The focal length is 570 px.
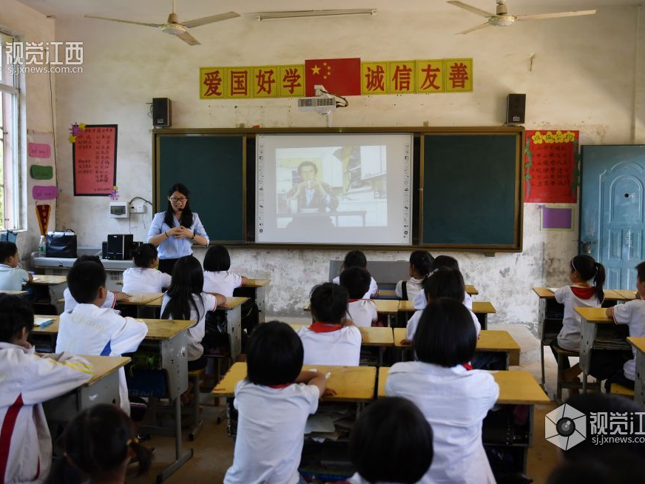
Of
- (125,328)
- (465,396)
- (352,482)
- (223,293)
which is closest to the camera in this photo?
(352,482)

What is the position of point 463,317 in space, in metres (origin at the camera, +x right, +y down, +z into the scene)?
(0.42, 0.22, 1.69)

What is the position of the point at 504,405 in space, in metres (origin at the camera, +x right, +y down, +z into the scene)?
(0.65, 0.58, 2.04)

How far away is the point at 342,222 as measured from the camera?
5.91 m

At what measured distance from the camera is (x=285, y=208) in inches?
235

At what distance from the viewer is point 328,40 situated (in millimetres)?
5818

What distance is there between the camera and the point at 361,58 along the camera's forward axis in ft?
18.9

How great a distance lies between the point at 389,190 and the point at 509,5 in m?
2.12

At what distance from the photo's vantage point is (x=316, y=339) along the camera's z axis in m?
2.37

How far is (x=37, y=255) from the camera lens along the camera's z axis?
5.93 meters

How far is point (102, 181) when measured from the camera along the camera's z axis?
6.23m

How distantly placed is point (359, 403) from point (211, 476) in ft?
3.64

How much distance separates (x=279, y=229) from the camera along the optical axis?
236 inches

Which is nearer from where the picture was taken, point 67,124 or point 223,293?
point 223,293

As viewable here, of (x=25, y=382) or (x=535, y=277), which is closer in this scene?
(x=25, y=382)

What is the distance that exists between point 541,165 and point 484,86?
0.95 meters

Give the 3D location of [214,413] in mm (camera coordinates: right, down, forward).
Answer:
(-658, 1040, 3439)

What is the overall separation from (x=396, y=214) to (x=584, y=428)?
4.62 metres

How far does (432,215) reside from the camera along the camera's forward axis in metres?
5.74

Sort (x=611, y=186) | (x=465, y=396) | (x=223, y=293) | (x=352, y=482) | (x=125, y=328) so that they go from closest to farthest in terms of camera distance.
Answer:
(x=352, y=482)
(x=465, y=396)
(x=125, y=328)
(x=223, y=293)
(x=611, y=186)

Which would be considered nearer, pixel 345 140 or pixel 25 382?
pixel 25 382

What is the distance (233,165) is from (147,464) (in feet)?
16.0

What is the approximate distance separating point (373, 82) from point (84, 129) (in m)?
3.19
